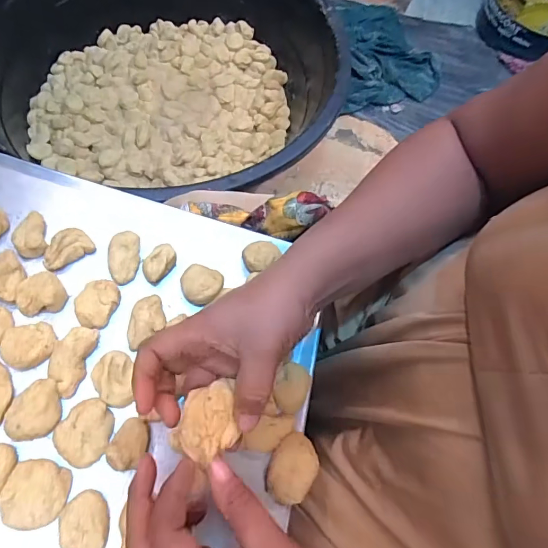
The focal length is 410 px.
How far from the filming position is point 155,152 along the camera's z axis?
81.6 centimetres

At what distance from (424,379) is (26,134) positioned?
0.867 metres

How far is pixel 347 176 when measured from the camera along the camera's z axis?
0.978 metres

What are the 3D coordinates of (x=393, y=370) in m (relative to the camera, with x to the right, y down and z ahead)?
(0.091, 0.074, 0.357)

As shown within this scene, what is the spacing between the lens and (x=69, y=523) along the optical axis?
29.5 centimetres

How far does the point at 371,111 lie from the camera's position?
102.7cm

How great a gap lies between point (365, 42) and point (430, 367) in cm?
101.3

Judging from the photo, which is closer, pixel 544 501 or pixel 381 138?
pixel 544 501

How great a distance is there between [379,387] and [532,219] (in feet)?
0.573

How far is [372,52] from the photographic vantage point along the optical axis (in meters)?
1.056

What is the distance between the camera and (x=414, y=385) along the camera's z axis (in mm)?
336

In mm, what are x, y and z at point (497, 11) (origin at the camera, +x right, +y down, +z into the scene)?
(569, -687, 1111)

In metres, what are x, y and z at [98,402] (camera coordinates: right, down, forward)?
(-0.144, 0.103, 0.328)

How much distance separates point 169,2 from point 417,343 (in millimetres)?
1006

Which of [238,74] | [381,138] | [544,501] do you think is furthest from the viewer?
[381,138]

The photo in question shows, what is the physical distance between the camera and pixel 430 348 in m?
0.329

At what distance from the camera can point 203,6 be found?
0.937 meters

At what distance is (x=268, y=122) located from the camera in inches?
34.72

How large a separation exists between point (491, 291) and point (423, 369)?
0.086 m

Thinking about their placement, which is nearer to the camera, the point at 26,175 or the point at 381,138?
the point at 26,175

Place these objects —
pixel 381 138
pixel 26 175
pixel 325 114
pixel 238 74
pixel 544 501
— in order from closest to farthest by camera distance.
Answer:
1. pixel 544 501
2. pixel 26 175
3. pixel 325 114
4. pixel 238 74
5. pixel 381 138

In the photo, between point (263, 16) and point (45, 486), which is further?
point (263, 16)

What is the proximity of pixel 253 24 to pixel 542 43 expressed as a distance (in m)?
0.711
